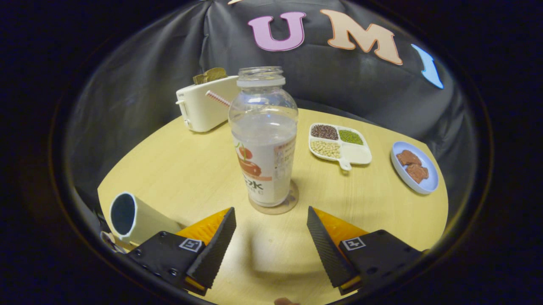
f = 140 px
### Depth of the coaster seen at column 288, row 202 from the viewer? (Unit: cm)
It's roughly 20.6 cm from the lens.

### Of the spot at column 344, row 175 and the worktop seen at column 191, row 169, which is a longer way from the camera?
The worktop seen at column 191, row 169 is more distant.

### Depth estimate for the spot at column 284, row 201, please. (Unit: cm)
It's about 20.8 cm away.

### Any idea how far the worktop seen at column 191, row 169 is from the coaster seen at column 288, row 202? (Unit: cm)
Around 23.2 cm, point to point.

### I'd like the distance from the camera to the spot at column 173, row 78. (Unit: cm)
About 53.0 cm.

